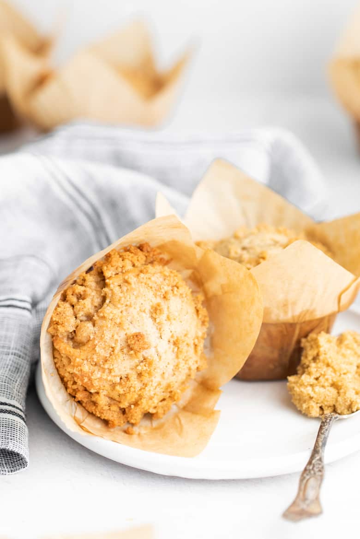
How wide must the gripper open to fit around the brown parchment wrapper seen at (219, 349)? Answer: about 0.090 m
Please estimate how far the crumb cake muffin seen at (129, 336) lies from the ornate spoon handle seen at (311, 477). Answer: about 0.091 m
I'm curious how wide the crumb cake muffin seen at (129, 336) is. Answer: about 0.077 m
